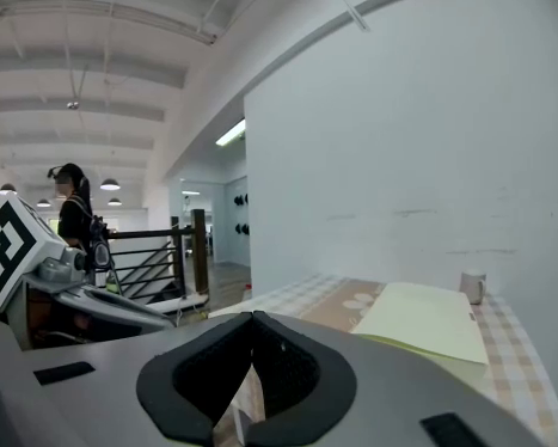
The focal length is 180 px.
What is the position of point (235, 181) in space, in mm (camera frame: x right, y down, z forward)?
(-1166, -1179, 4800)

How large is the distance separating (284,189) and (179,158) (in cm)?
230.2

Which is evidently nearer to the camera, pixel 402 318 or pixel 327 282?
pixel 402 318

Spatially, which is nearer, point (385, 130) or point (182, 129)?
point (385, 130)

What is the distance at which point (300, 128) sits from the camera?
38.50 inches

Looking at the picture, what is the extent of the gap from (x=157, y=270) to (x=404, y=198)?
3.665 meters

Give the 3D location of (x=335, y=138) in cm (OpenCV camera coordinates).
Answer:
(28.4, -41.6, 84.1)

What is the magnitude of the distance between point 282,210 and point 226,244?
451.2 centimetres

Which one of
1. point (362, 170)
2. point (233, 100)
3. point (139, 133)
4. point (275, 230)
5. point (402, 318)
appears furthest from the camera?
point (139, 133)

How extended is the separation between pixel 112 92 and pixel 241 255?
4.806 meters

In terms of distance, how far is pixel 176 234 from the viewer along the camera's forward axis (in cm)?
195.4

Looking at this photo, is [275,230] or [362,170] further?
[275,230]

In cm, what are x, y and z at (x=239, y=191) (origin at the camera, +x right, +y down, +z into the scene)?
(-103.9, -85.2, 469.4)

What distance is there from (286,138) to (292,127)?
0.243 ft

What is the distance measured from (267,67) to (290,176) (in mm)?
855

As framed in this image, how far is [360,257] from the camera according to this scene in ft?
2.566

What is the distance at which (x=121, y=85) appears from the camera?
2.055 m

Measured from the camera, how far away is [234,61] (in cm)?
134.8

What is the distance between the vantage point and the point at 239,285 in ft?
10.804

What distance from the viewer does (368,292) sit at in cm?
63.3

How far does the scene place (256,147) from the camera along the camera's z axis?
1250mm

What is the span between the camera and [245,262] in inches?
183.25

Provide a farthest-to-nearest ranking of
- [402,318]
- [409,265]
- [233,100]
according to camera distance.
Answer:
[233,100]
[409,265]
[402,318]
